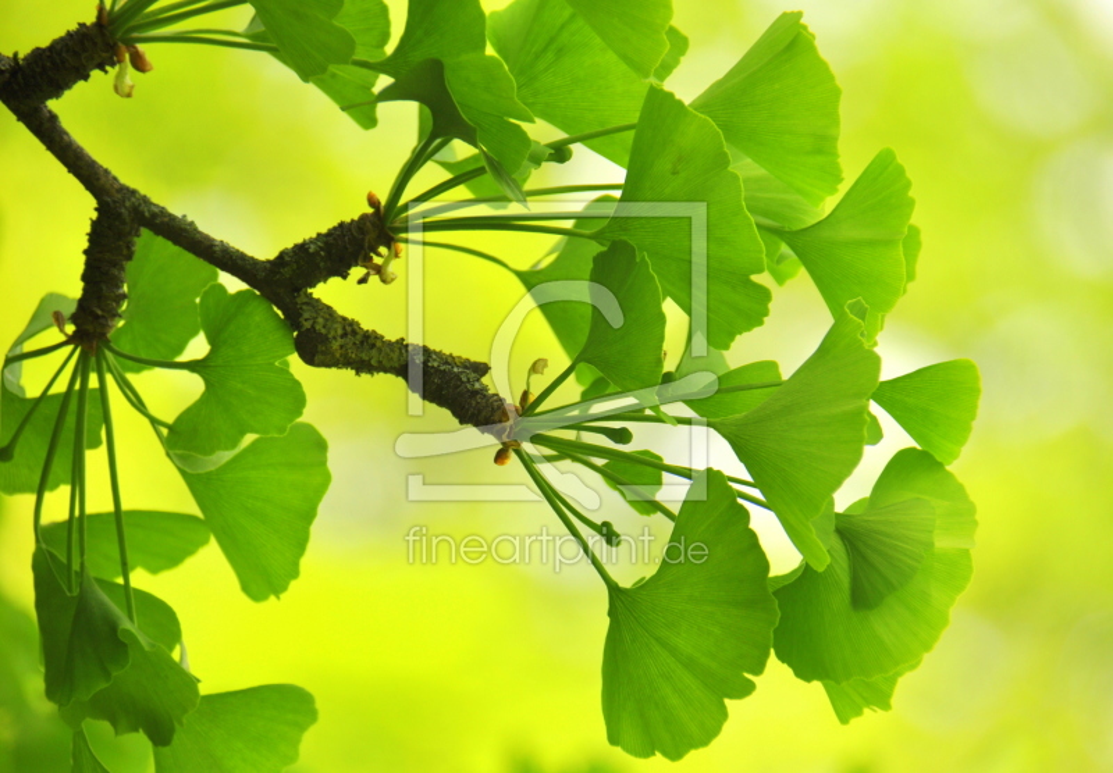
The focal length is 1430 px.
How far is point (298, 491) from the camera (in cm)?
26.6
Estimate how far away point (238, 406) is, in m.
0.24
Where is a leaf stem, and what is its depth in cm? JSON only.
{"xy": [116, 485], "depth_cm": 24.2}
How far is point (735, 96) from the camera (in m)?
0.23
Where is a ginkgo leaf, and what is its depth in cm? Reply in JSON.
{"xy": [689, 631], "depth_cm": 21.6}
